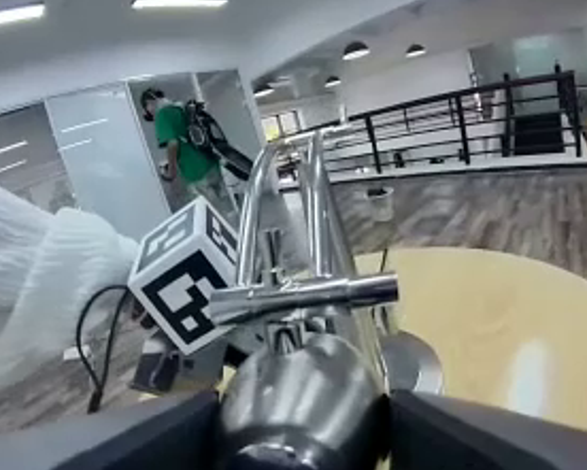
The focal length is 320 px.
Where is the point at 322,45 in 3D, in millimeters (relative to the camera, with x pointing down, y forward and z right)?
(-2877, 4447, 428)

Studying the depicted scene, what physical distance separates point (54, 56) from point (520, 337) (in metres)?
5.168

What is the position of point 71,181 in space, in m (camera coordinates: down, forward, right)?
(-0.683, 3.628, -2.856)

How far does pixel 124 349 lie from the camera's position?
1945mm

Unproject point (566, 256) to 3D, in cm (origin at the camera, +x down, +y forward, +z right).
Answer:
(12.2, 149.9, 156.1)

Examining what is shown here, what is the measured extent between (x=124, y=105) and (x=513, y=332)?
16.312 ft

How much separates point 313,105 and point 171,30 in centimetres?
301.5

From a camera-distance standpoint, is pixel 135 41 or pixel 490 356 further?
pixel 135 41

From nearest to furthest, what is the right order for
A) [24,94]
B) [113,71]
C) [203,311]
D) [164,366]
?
[203,311] < [164,366] < [24,94] < [113,71]

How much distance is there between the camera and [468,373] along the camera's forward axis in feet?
0.941

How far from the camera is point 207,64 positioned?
4875 millimetres

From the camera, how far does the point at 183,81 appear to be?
4.648 meters

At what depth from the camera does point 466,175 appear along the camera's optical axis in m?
3.475

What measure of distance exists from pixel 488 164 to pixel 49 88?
5579mm

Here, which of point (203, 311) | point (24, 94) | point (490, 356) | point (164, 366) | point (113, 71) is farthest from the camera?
point (113, 71)

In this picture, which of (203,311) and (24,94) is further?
(24,94)

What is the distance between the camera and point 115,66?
3900 mm

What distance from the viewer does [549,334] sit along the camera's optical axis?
0.284 metres

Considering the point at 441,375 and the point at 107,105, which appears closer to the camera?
the point at 441,375

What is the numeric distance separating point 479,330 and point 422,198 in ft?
10.123

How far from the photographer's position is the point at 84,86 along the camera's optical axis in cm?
364.0

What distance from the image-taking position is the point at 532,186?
258.0cm

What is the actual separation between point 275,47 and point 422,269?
5371 millimetres
